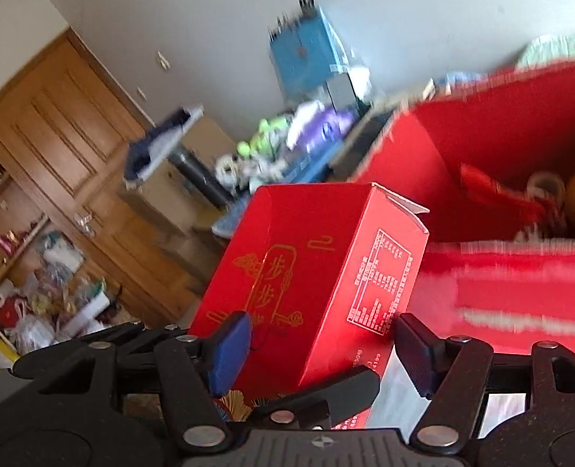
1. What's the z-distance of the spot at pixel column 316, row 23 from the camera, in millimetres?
~846 millimetres
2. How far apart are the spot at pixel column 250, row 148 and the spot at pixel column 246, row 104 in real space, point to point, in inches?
~14.9 inches
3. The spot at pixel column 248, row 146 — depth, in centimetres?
~113.9 centimetres
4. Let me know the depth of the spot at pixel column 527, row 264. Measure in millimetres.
~169 millimetres
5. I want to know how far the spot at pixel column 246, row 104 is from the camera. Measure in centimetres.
~142.9 centimetres
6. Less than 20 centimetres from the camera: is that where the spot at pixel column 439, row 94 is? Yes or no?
No
